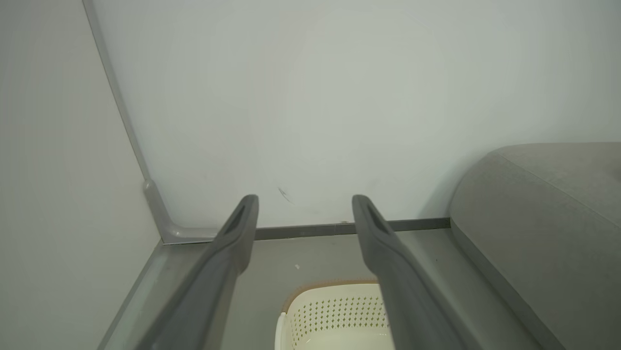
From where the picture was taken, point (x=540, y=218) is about 0.430 metres away.
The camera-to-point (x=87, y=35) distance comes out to 0.401 metres.
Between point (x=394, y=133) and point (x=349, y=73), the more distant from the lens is point (x=394, y=133).
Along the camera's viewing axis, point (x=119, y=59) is 0.458 metres out.
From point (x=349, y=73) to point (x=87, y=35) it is 0.494 metres.
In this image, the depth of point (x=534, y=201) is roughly 0.447 metres.
